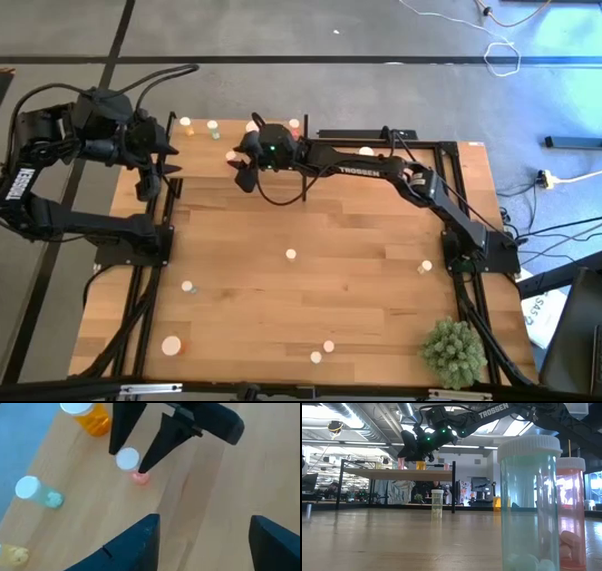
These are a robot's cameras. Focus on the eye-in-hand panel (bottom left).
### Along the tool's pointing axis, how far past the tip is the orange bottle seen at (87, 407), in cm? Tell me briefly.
Estimated 25 centimetres.

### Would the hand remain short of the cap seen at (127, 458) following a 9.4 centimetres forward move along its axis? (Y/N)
Y.

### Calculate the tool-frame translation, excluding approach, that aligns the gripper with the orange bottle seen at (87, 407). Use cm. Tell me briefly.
Roughly 12 centimetres to the left and 2 centimetres up.

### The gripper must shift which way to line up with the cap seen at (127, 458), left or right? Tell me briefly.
Left, that's it.

